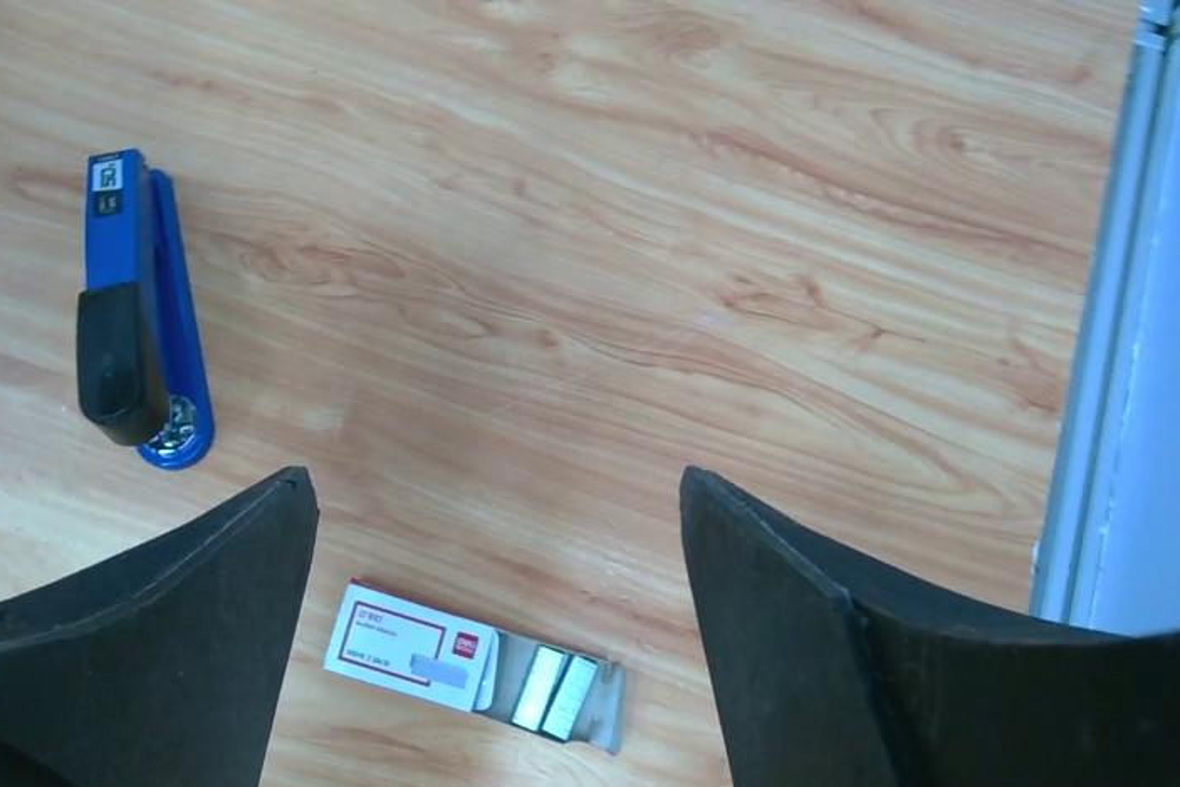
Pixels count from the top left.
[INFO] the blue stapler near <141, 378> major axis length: 14.8 cm.
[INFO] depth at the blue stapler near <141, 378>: 28.7 cm.
